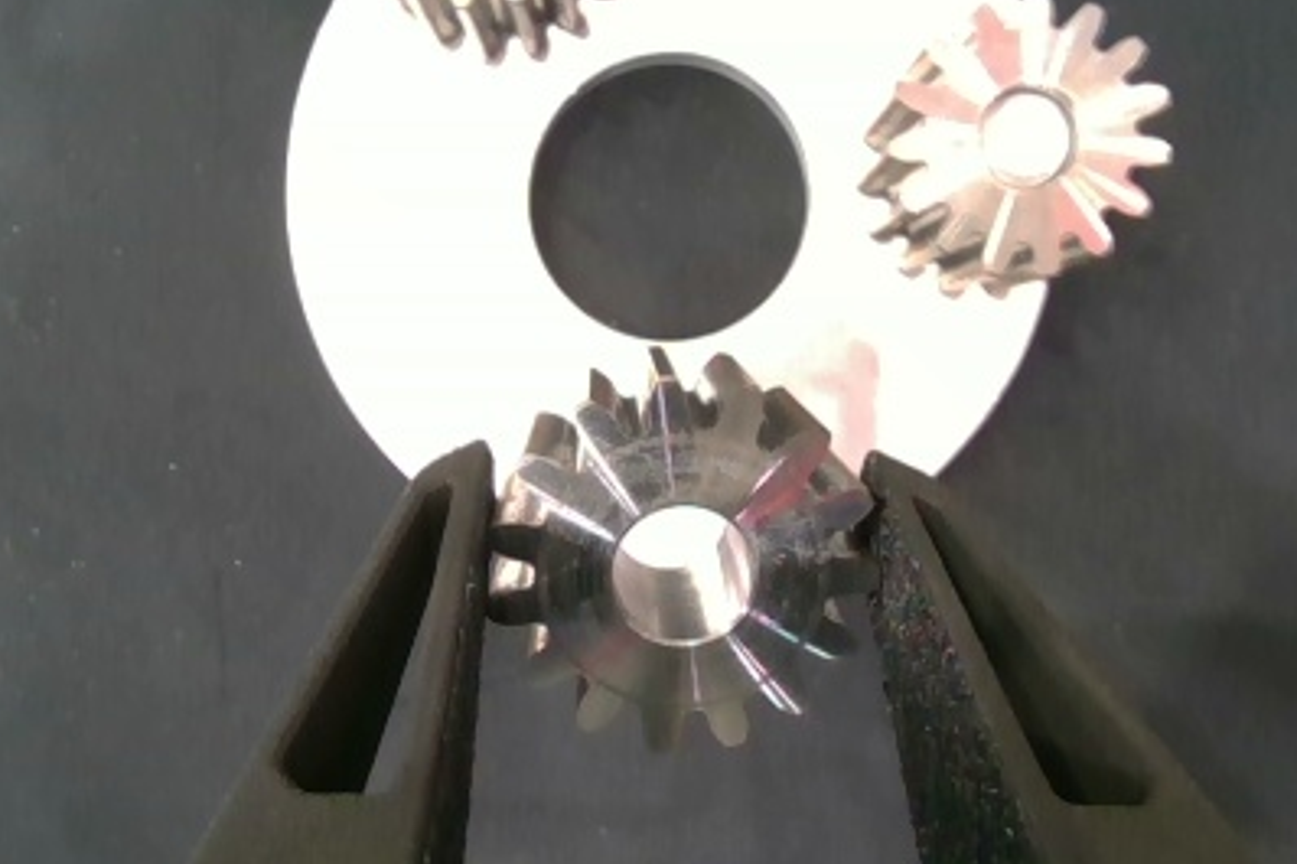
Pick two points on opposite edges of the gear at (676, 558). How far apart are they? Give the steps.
True size ~ 3.8 cm
Edges: (553, 660), (828, 435)
Size in pixels = sqrt((828 - 553)**2 + (660 - 435)**2) = 355 px
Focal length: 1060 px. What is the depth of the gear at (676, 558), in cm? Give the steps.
Depth = focal length * true size / size in pixels = 1060 * 3.8 / 355 = 11.3 cm
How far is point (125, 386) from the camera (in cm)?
20.0
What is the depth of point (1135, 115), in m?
0.157
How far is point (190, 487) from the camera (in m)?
0.202
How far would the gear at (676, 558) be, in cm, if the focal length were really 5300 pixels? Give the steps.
Depth = focal length * true size / size in pixels = 5300 * 3.8 / 355 = 56.7 cm
